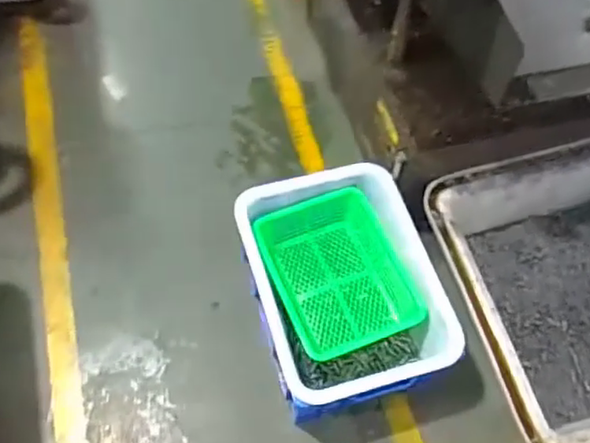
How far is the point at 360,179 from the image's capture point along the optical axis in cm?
142.0

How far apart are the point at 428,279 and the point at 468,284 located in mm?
79

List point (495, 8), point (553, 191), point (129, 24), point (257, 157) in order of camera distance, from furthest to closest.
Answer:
point (129, 24) > point (257, 157) > point (553, 191) > point (495, 8)

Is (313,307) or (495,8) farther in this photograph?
(313,307)

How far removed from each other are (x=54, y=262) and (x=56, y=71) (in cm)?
67.5

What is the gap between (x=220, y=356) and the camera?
1.37 m

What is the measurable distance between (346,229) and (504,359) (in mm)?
443

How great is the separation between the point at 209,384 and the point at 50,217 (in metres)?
0.57

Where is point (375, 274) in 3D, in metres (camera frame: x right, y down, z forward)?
(0.182, 0.120, 1.433)

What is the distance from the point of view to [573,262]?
146.5 centimetres

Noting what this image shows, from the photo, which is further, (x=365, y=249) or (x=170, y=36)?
(x=170, y=36)

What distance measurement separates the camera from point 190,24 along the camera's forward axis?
6.623 ft

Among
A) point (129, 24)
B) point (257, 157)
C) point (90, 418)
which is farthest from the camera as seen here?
point (129, 24)

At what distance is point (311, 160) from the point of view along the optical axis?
5.410ft

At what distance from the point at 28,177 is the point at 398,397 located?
105.2 centimetres

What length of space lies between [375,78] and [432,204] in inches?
13.08

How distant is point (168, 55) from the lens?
1992mm

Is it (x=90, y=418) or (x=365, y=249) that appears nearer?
(x=90, y=418)

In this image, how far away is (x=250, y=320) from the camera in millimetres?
1391

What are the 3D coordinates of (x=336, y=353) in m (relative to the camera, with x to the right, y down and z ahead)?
(0.087, 0.274, 1.312)

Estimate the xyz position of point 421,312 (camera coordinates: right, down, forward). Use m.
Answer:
(0.272, 0.196, 1.363)

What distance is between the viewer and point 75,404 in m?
1.33

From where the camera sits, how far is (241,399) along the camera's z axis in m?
1.34
